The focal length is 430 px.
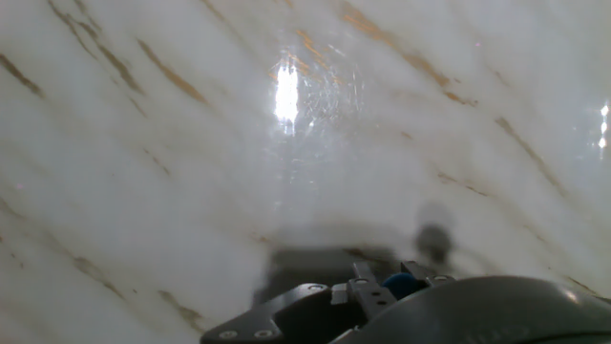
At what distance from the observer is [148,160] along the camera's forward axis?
0.333 metres

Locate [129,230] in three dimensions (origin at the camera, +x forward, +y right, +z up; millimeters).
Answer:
(333, -140, -44)

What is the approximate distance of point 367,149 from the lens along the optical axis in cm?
33.9

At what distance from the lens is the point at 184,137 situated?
334 millimetres

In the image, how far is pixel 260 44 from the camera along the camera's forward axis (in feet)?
1.097

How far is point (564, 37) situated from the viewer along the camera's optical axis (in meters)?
0.342

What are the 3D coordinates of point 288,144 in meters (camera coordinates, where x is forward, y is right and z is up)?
(0.336, -0.018, 0.023)

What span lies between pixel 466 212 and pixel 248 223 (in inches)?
6.76

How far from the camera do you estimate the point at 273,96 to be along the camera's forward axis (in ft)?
1.100

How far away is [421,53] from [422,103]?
0.039m

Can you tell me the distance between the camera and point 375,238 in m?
0.340

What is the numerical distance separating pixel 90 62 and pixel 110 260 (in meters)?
0.152

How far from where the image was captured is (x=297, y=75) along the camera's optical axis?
0.336 m

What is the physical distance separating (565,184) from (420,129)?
0.408ft

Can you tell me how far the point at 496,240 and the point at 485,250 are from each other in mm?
12

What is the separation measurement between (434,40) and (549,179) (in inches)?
5.61

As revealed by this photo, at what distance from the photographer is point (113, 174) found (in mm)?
332

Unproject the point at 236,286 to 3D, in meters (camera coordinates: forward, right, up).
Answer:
(0.337, -0.059, -0.087)
